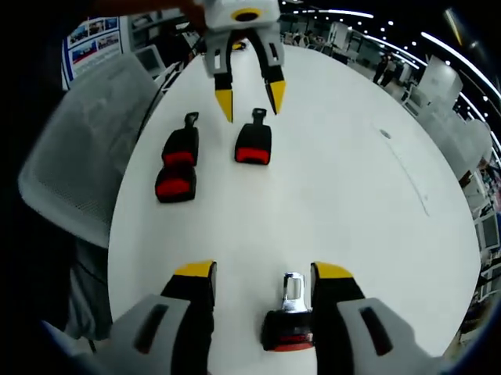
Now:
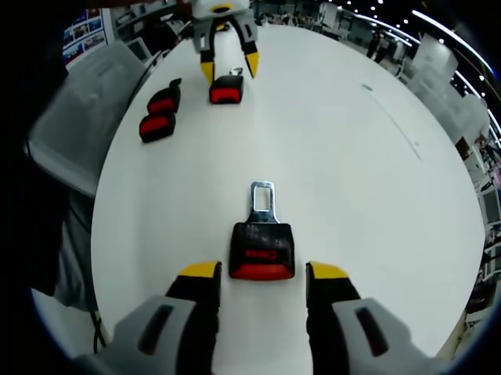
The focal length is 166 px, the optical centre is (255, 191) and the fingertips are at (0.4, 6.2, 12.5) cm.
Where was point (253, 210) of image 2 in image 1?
[284, 300]
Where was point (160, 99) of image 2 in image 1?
[176, 149]
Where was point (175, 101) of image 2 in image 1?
[194, 152]
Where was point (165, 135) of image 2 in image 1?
[185, 199]
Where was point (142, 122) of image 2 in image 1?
[158, 180]
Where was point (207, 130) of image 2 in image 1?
[231, 195]
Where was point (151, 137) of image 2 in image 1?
[169, 199]
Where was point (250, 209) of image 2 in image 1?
[282, 297]
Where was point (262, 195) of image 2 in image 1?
[292, 285]
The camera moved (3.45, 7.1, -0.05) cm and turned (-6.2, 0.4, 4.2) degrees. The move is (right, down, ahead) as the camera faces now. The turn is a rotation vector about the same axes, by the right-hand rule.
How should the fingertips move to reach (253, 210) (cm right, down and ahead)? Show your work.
Same point in image 1: (284, 300)
Lens distortion: too large to triangulate
Depth ~ 14.9 cm
Right of the camera = (x - centre x) * depth / focal length = (253 - 255) * 14.9 / 166 = -0.2 cm
Down from the camera = (y - centre y) * depth / focal length = (210 - 191) * 14.9 / 166 = 1.7 cm
From the fingertips = (right, down, depth) - fingertips = (-0.2, 1.7, 14.9) - (0.4, 6.2, 12.5) = (-0.6, -4.5, 2.4) cm
Between the fingers? no
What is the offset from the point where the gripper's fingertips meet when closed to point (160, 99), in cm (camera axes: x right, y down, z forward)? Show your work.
Same point in image 1: (176, 149)
Lens distortion: too large to triangulate
Depth ~ 19.2 cm
Right of the camera ~ -14.6 cm
Down from the camera ~ -13.9 cm
From the fingertips = (right, down, depth) - fingertips = (-14.6, -13.9, 19.2) - (0.4, 6.2, 12.5) = (-15.0, -20.1, 6.7) cm
Between the fingers? no
